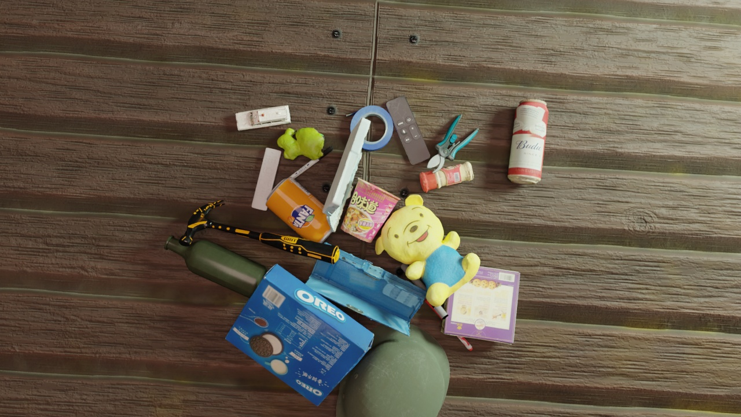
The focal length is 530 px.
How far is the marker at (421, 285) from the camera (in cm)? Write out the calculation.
Edge pixels: (399, 266), (447, 315)
True span across the view ≈ 14.0 cm
Apparent span = √((447 - 399)² + (315 - 266)²) = 69 px
Depth = focal length · true span / apparent span = 530 · 14.0 / 69 = 107.5 cm
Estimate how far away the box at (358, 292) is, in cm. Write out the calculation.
Edge pixels: (314, 264), (416, 312)
True span across the view ≈ 22.3 cm
Apparent span = √((416 - 314)² + (312 - 264)²) = 113 px
Depth = focal length · true span / apparent span = 530 · 22.3 / 113 = 104.6 cm
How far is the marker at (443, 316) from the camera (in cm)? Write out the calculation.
Edge pixels: (435, 306), (472, 349)
True span across the view ≈ 11.9 cm
Apparent span = √((472 - 435)² + (349 - 306)²) = 57 px
Depth = focal length · true span / apparent span = 530 · 11.9 / 57 = 110.6 cm
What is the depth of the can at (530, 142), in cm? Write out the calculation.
Edge pixels: (533, 99), (523, 184)
True span across the view ≈ 17.8 cm
Apparent span = √((533 - 523)² + (184 - 99)²) = 86 px
Depth = focal length · true span / apparent span = 530 · 17.8 / 86 = 109.7 cm
